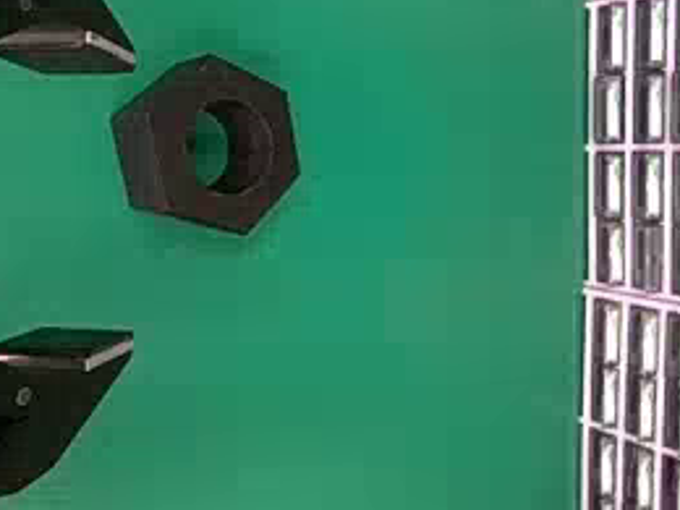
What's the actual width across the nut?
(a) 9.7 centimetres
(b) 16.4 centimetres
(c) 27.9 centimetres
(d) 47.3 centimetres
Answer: a
